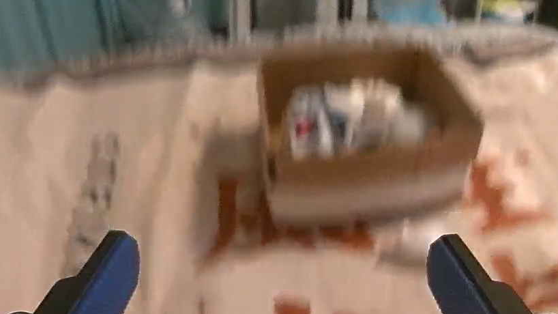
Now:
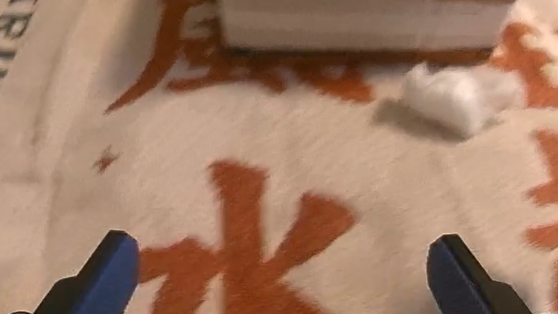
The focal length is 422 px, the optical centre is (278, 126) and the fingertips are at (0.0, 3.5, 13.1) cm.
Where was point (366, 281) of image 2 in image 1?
out of view
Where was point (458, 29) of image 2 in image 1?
[432, 189]
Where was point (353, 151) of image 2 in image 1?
[364, 285]
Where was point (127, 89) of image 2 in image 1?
[206, 253]
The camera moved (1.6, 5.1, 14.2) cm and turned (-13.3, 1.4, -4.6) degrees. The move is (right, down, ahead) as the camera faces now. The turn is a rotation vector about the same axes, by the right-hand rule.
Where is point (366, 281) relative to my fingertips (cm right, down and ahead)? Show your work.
In image 1: out of view, so can't triangulate
Depth ≈ 20.2 cm
Right of the camera ≈ 4.5 cm
Down from the camera ≈ 7.9 cm
Offset = (right, down, depth) - fingertips = (4.5, 7.9, 20.2) - (0.0, 3.5, 13.1) = (4.5, 4.4, 7.1) cm
Would closing now pinch that exact spot? no
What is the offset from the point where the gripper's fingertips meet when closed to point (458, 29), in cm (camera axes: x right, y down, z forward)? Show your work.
In image 1: (432, 189)
Lens distortion: too large to triangulate
Depth ≈ 28.1 cm
Right of the camera ≈ 13.1 cm
Down from the camera ≈ -7.0 cm
Offset = (right, down, depth) - fingertips = (13.1, -7.0, 28.1) - (0.0, 3.5, 13.1) = (13.1, -10.5, 15.0) cm
Would closing now pinch that exact spot? no
